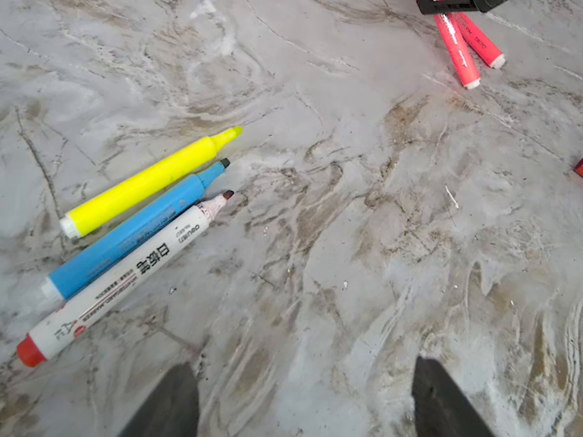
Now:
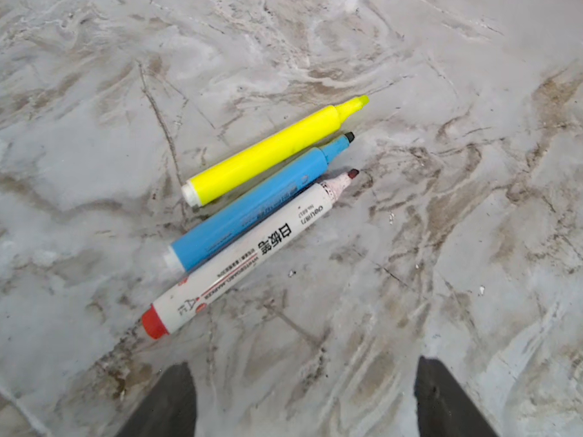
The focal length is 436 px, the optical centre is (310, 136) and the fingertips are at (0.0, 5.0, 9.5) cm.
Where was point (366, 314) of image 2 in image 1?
[243, 318]
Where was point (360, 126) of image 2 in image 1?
[236, 153]
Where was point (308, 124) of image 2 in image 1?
[186, 153]
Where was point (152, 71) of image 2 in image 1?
[30, 115]
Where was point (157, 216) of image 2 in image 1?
[34, 251]
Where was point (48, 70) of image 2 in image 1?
out of view
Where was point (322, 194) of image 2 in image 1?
[198, 214]
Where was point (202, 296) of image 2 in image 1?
[80, 319]
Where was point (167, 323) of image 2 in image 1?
[44, 351]
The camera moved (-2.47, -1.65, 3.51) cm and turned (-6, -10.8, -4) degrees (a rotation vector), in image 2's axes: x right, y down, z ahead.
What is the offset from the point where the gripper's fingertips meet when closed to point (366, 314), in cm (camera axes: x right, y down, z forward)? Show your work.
Match in image 1: (243, 318)
Lens distortion: small
Corrected for the turn = (243, 318) rotated by (6, 10.8, 4) degrees = (316, 262)
Disparity in y = 262 - 314 = -52 px
Pixels from centre = 262 - 136 = 126 px
Depth = (focal length * move down - pixels from centre * move ahead) / disparity = (436 * (-1.65) - 126 * 3.51) / (-52) = (-719.4 - 442.26) / (-52) = -1161.66 / (-52) = 22.3 cm
Right of the camera: about 2.9 cm
Down from the camera: about 8.5 cm
Offset = (right, down, depth) - fingertips = (2.9, 8.5, 22.3) - (0.0, 5.0, 9.5) = (2.9, 3.5, 12.8) cm
Would closing now pinch that exact spot? no
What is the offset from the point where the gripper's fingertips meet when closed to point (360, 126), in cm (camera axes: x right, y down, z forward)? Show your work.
Match in image 1: (236, 153)
Lens distortion: small
Corrected for the turn = (236, 153) rotated by (6, 10.8, 4) degrees = (319, 105)
Disparity in x = 319 - 360 = -41 px
Pixels from centre = 319 - 310 = 9 px
Depth = (focal length * move right - pixels from centre * move ahead) / disparity = (436 * (-2.47) - 9 * 3.51) / (-41) = (-1076.92 - 31.59) / (-41) = -1108.51 / (-41) = 27.0 cm
Right of the camera = (x - centre x) * depth / focal length = (360 - 310) * 27.0 / 436 = 3.1 cm
Down from the camera = (y - centre y) * depth / focal length = (126 - 136) * 27.0 / 436 = -0.6 cm
Offset = (right, down, depth) - fingertips = (3.1, -0.6, 27.0) - (0.0, 5.0, 9.5) = (3.1, -5.6, 17.5) cm
Would closing now pinch that exact spot? no
